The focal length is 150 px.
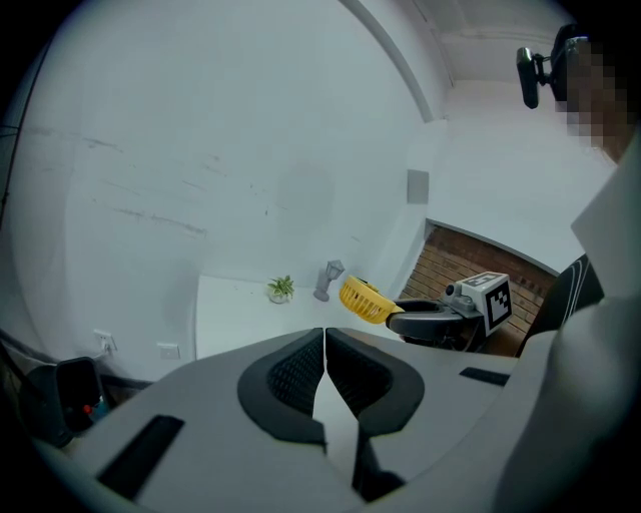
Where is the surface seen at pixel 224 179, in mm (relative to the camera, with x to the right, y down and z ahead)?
(-268, -210, 353)

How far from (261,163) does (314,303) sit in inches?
20.80

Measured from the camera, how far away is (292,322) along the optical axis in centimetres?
42.5

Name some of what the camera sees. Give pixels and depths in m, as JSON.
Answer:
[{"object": "fan", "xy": [365, 300], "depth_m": 0.183}]

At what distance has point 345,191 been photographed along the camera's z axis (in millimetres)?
609

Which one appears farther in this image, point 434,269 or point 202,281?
point 434,269

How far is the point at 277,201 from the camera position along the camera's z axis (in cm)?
47.0

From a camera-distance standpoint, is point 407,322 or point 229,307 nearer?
point 407,322

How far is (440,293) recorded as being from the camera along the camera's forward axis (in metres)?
0.84

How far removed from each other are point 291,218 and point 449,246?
3.404 ft

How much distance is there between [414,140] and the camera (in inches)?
30.04

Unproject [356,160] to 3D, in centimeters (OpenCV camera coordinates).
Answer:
(14.9, -40.6, 57.8)

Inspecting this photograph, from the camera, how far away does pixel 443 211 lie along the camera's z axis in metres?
0.80

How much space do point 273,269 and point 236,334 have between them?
291mm

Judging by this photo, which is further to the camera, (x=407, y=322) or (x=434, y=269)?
(x=434, y=269)

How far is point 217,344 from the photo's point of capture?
9.51 inches

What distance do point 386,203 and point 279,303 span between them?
29.84 inches

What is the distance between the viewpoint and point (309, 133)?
430 millimetres
